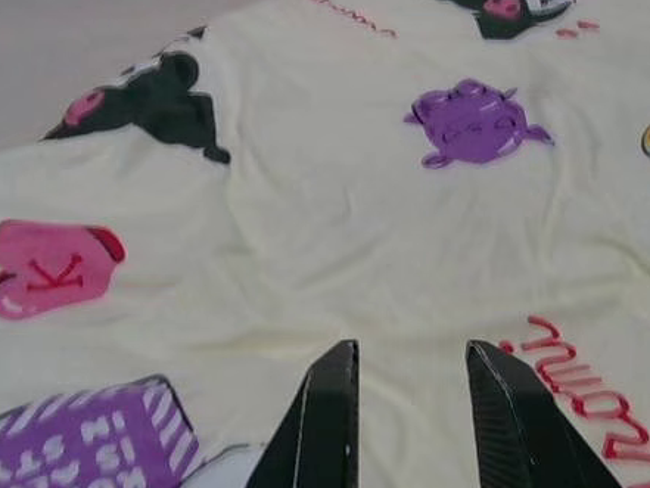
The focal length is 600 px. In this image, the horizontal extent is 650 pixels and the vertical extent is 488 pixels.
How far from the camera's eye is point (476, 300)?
0.30 m

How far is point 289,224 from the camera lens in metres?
0.36

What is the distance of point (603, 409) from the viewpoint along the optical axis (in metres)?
0.24

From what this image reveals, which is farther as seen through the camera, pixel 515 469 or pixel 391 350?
pixel 391 350

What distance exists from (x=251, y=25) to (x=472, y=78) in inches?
9.32

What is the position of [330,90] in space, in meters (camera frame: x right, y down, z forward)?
(0.006, -0.126, 0.506)

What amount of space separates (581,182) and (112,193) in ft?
0.98

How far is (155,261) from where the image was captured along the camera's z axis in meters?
0.34

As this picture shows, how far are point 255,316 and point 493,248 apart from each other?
0.14m

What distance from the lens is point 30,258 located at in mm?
341

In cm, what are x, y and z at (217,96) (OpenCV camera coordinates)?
(-8.4, -11.6, 49.2)

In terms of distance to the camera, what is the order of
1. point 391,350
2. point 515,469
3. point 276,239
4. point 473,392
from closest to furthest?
point 515,469 < point 473,392 < point 391,350 < point 276,239

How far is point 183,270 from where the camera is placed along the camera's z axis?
327 millimetres

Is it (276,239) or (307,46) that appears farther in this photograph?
(307,46)

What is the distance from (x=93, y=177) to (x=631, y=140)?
1.208ft

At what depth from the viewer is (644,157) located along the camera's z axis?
0.40 meters

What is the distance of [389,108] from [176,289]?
9.68 inches

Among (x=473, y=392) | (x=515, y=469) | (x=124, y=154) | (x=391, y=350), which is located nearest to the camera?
(x=515, y=469)

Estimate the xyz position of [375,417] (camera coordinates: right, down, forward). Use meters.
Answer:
(0.021, 0.071, 0.240)

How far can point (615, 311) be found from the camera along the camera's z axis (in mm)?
287

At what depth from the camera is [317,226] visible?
14.28 inches

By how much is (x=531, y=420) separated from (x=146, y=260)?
286 mm

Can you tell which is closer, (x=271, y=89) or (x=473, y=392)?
(x=473, y=392)
